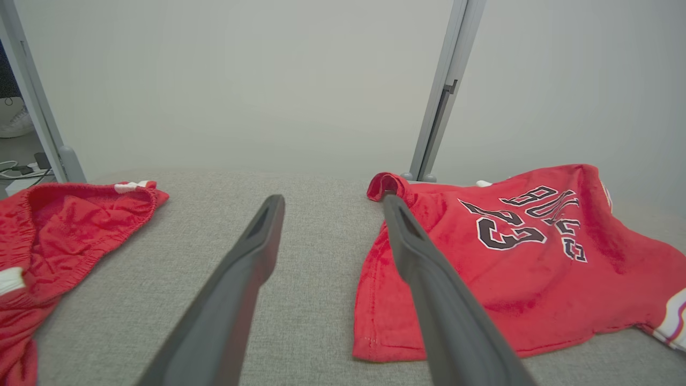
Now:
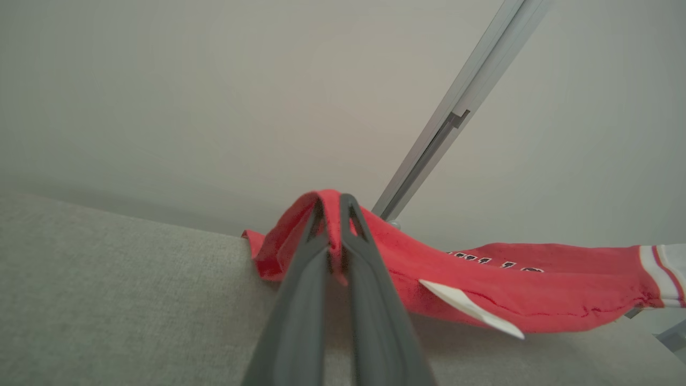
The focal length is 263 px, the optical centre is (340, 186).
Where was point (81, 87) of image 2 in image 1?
[222, 127]
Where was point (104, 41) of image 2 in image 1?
[231, 99]
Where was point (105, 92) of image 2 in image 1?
[235, 127]
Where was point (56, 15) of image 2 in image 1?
[206, 92]
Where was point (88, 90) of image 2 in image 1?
[226, 128]
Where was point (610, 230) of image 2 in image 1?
[627, 137]
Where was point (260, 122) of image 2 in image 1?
[320, 122]
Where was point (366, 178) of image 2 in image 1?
[396, 141]
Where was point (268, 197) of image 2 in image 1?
[334, 170]
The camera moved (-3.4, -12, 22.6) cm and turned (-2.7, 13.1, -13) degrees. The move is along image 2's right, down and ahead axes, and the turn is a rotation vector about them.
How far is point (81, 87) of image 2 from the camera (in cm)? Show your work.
Same point in image 1: (222, 127)
Lens distortion: too large to triangulate
Depth by eye ≈ 35.6 cm
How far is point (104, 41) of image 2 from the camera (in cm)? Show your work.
Same point in image 1: (231, 99)
Lens distortion: too large to triangulate
Depth by eye ≈ 33.0 cm
